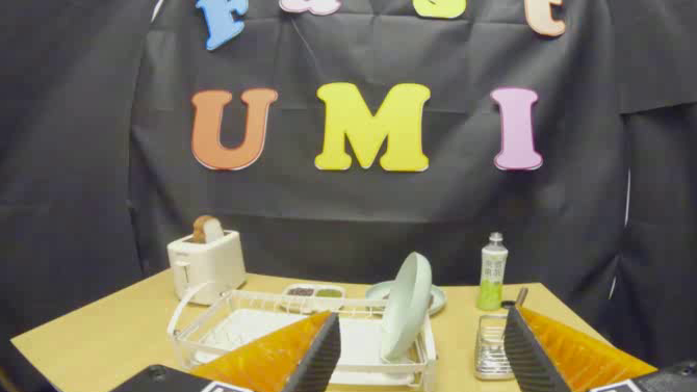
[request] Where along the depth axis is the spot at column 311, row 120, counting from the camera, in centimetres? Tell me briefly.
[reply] 101.5 cm, roughly.
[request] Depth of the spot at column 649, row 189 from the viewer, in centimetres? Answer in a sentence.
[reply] Its depth is about 72.6 cm.
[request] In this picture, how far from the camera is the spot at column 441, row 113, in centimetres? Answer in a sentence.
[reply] I'd estimate 96.6 cm.
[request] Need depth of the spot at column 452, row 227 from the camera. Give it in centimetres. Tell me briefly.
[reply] Estimated at 97.1 cm.
